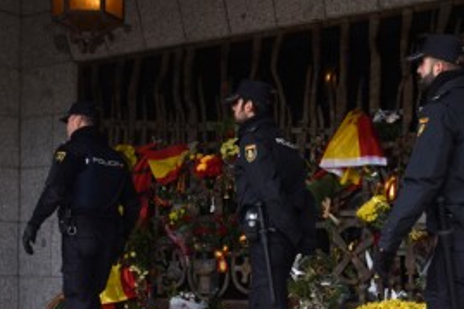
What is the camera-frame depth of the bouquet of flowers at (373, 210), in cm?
709.4
